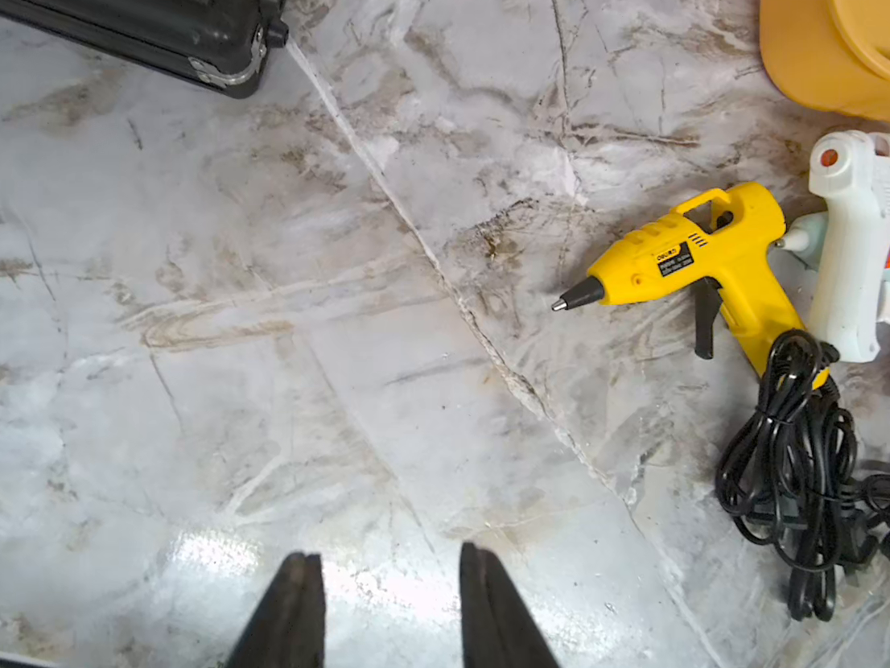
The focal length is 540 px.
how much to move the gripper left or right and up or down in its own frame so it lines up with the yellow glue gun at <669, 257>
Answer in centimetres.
Right by 14.4 centimetres, down by 3.3 centimetres.

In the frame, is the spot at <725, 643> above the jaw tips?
No.

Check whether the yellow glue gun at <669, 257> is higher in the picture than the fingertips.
Yes.

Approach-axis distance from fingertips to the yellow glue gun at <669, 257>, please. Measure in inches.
7.6 inches.

